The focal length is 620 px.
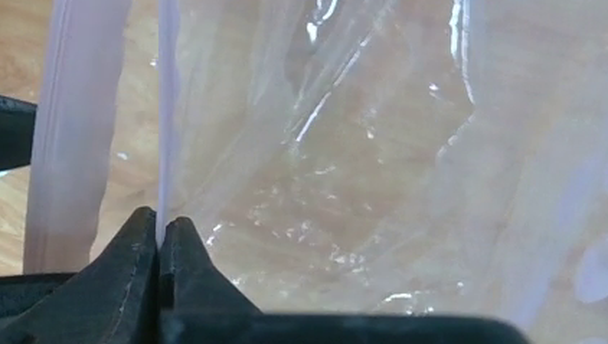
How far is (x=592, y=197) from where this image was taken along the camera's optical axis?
1.077ft

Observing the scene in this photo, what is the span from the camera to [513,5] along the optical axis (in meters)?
0.325

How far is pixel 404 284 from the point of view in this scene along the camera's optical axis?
0.348 m

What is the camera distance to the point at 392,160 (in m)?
0.344

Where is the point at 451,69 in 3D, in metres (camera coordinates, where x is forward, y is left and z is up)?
(0.333, -0.073, 0.053)

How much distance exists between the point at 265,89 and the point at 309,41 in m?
0.035

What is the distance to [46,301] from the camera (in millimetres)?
86

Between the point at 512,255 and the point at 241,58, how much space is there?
0.564 ft

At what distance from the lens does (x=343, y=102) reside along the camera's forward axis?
0.342 m

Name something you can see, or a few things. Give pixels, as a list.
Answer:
- pale pink zipper (81,94)

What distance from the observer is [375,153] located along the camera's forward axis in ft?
1.130

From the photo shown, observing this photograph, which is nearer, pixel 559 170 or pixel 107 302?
pixel 107 302

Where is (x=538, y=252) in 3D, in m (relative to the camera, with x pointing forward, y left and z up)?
(0.333, -0.113, -0.039)

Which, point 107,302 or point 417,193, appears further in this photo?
point 417,193

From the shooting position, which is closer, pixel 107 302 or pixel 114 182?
pixel 107 302

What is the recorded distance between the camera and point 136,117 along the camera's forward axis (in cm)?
33.0

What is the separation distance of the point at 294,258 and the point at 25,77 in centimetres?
18.6

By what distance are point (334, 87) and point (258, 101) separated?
4.2cm
